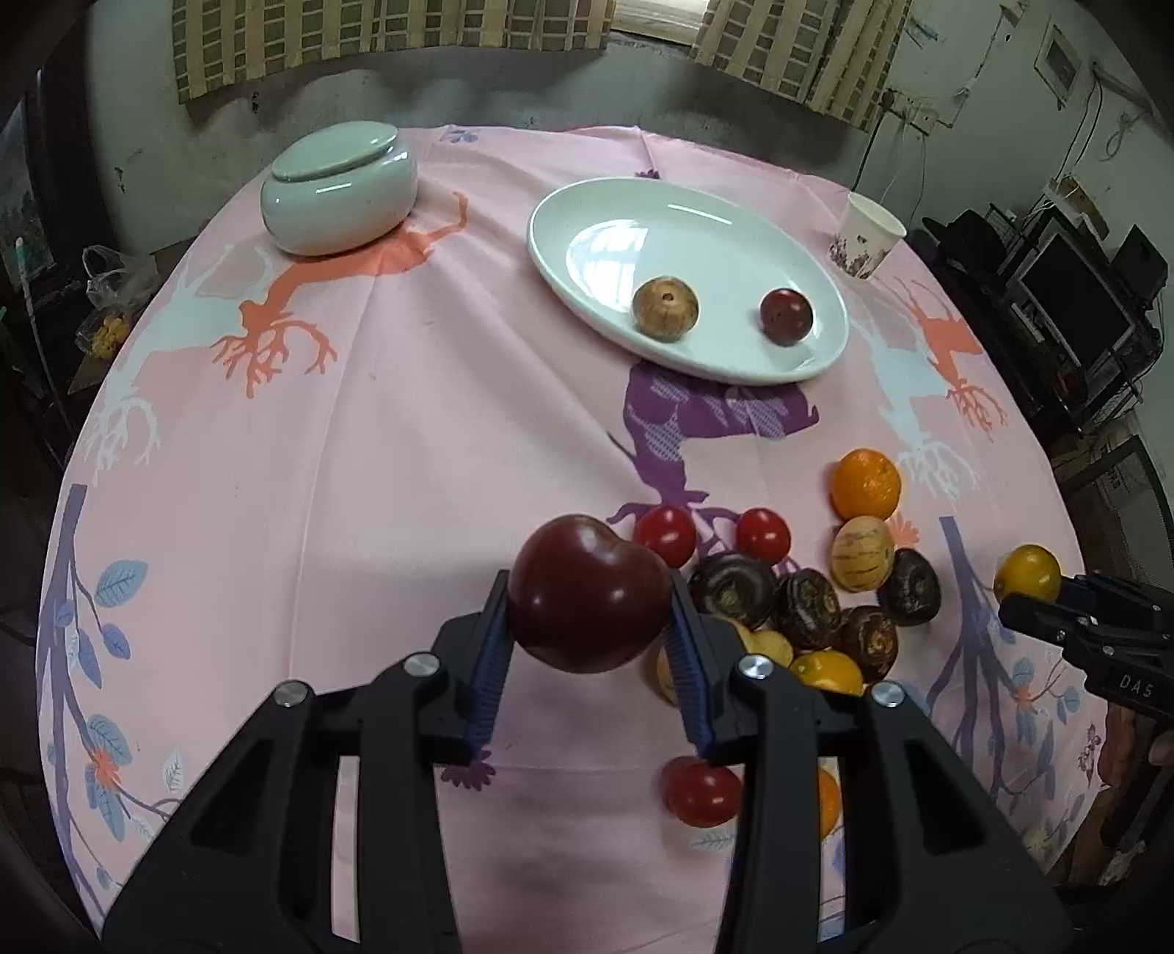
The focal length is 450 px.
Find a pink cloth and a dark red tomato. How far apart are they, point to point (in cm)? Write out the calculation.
Pink cloth: at (312, 461), depth ~ 20.3 cm
Dark red tomato: at (666, 531), depth ~ 19.6 cm
Difference in the image plane ~ 18.1 cm
Depth difference = 20.3 - 19.6 = 0.7 cm
Straight-line distance = sqrt(difference in the image plane**2 + depth difference**2) = sqrt(18.1**2 + 0.7**2) = 18.1 cm
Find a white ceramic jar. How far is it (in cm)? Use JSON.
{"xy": [344, 183], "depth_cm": 24.5}
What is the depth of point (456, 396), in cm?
24.0
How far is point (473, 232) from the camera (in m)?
0.32
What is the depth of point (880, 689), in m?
0.06
